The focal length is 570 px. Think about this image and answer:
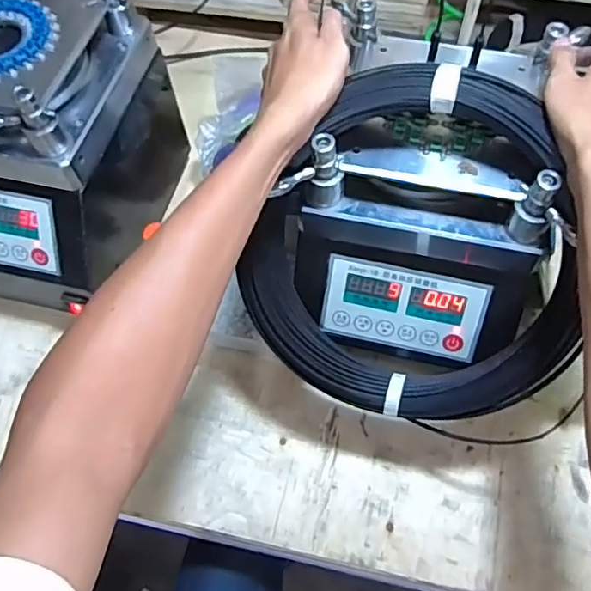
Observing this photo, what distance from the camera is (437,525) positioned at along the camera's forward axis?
23.28 inches

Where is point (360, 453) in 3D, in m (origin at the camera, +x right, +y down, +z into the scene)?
(0.072, 0.174, 0.633)

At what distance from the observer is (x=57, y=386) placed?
1.001 feet

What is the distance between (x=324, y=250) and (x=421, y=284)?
9.7cm

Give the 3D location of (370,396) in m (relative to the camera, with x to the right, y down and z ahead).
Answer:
(0.072, 0.095, 0.542)

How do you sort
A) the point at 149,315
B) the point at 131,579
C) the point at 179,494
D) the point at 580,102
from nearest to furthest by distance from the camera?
the point at 149,315 < the point at 580,102 < the point at 179,494 < the point at 131,579

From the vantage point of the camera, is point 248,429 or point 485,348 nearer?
point 485,348

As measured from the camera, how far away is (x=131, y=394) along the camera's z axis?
321mm

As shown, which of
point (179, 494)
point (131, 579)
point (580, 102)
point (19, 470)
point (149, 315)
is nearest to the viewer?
point (19, 470)

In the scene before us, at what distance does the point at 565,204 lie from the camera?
1.389ft

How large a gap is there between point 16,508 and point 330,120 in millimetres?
333

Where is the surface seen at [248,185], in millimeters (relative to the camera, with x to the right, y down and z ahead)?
(-31, -75, 390)

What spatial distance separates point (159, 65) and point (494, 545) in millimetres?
659

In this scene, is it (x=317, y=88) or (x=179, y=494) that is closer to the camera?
(x=317, y=88)

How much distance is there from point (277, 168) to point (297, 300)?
0.170 m

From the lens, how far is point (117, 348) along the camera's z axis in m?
0.322

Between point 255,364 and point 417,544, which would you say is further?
point 255,364

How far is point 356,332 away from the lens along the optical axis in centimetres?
57.1

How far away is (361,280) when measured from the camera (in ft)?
1.793

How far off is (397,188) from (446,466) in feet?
1.028

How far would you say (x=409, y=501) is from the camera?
0.606 metres

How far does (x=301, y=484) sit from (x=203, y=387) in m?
0.159

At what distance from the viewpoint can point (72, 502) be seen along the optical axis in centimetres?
27.7
